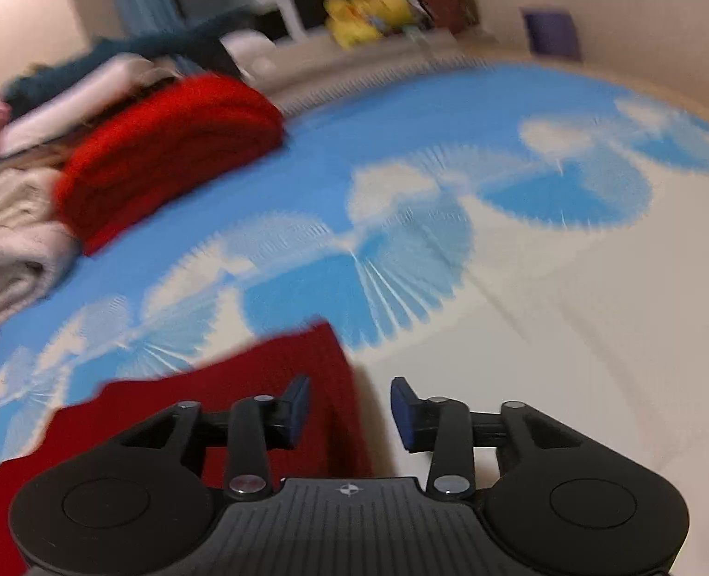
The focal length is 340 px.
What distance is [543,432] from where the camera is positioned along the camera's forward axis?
7.5cm

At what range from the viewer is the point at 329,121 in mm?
803

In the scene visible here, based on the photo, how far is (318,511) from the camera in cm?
4.9

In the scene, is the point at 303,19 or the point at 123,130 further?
the point at 303,19

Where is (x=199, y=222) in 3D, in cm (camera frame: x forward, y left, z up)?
(57.9, 28.0, 12.1)

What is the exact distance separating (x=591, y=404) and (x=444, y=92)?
809 mm

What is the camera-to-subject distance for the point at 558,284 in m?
0.25

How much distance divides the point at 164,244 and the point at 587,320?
0.63m

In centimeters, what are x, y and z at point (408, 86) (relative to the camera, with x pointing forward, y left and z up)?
(87.5, -15.6, 58.4)

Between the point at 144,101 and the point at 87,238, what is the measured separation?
365mm

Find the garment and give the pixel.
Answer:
(249, 371)

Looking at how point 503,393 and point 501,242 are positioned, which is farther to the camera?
point 501,242

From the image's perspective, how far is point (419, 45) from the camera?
1.06 m

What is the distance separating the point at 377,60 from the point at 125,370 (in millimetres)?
1231

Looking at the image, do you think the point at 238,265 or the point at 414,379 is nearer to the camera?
the point at 414,379

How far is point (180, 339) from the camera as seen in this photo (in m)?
0.35

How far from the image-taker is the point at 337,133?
2.315 ft

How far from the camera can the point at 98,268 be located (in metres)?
0.61
